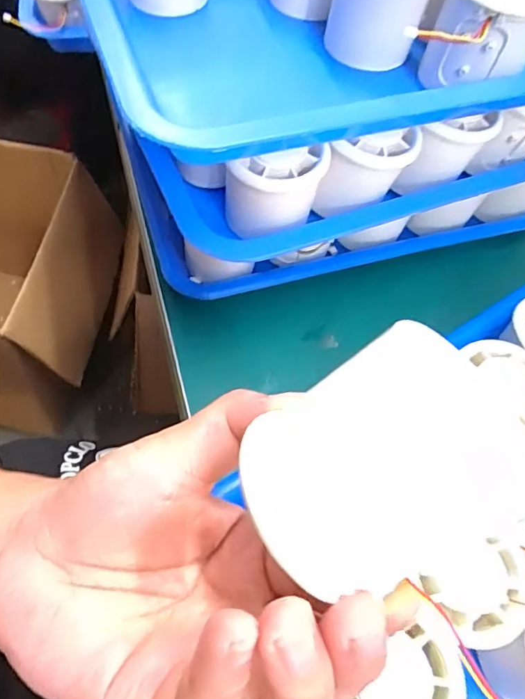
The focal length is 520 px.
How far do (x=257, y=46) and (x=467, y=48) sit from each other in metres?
0.119

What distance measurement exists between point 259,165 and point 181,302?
0.227 metres

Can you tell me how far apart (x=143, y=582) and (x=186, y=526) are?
0.081 feet

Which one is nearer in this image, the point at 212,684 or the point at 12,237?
the point at 212,684

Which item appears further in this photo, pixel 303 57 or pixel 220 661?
pixel 303 57

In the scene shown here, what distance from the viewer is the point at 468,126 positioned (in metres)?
0.303

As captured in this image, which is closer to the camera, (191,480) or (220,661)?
(220,661)

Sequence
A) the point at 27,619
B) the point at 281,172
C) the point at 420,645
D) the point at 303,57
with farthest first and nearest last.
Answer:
1. the point at 303,57
2. the point at 281,172
3. the point at 420,645
4. the point at 27,619

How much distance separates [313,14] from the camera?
0.318 metres

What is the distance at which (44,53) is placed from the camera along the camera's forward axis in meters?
0.804

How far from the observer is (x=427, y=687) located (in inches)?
8.78

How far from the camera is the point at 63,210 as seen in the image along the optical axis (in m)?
0.755

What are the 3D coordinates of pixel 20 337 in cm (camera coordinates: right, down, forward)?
(-33.0, -1.8, 67.3)

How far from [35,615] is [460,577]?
7.13 inches

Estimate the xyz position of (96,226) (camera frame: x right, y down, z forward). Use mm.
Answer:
(-267, -198, 792)

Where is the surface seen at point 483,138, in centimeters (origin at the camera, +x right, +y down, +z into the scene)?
(12.5, -12.3, 30.6)

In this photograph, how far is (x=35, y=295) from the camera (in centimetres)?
70.8

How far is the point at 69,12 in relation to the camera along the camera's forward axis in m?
0.428

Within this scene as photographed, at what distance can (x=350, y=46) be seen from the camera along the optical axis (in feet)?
0.977

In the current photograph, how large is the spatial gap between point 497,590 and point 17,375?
0.618 m

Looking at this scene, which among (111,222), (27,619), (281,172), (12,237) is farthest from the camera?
(12,237)

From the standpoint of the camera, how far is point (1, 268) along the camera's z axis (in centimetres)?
117.0
